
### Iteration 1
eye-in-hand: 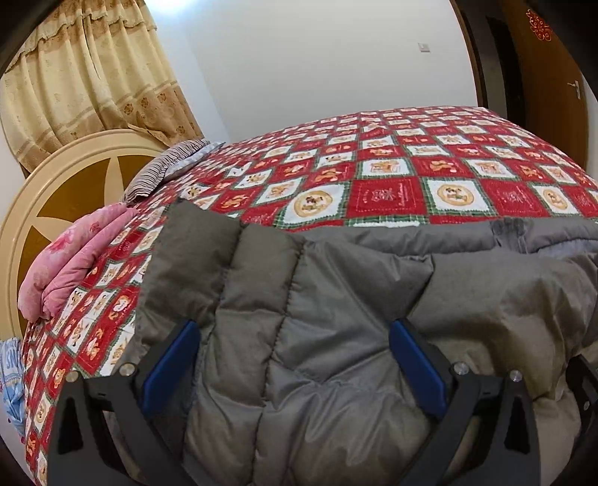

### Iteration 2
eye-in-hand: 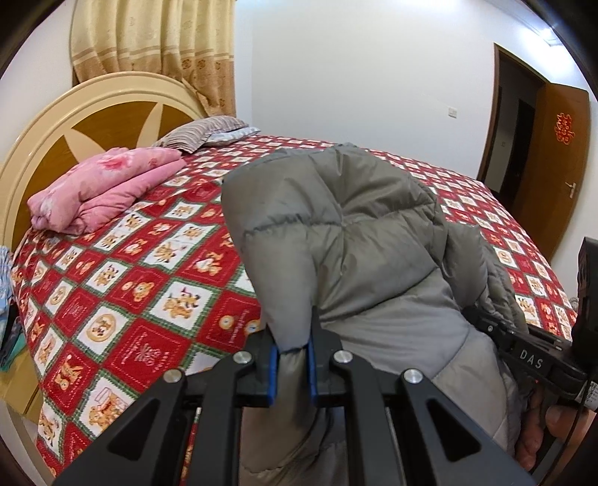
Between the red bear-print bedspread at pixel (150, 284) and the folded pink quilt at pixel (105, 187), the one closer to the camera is the red bear-print bedspread.
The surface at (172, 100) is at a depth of 1.04m.
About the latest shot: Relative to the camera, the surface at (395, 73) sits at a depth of 1.44m.
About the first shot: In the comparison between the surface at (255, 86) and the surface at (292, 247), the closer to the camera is the surface at (292, 247).
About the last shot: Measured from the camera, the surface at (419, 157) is 1.83m away.
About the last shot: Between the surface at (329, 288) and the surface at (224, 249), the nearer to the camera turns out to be the surface at (329, 288).
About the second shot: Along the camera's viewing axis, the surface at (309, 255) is 0.12m out.
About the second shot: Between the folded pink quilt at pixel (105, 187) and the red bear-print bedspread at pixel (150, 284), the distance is 0.40m.
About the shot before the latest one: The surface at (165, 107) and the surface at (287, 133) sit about 1.09m from each other.
